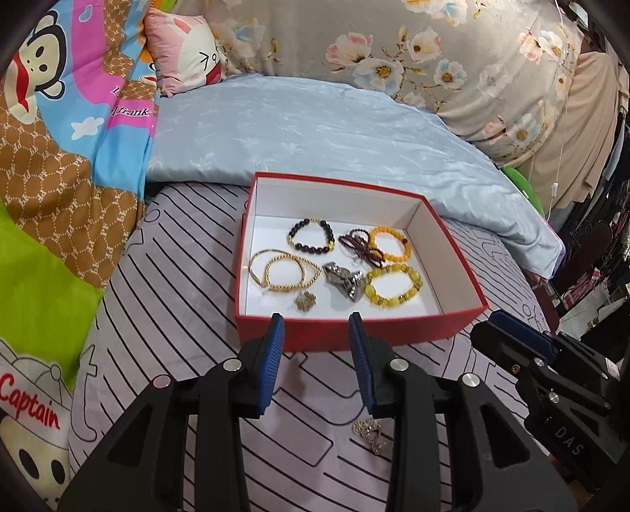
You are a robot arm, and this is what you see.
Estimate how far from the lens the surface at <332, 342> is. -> ~18.5 cm
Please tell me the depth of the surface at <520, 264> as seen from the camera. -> ~46.1 cm
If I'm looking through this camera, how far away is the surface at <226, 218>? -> ~28.9 cm
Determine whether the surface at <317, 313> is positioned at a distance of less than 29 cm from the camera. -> yes
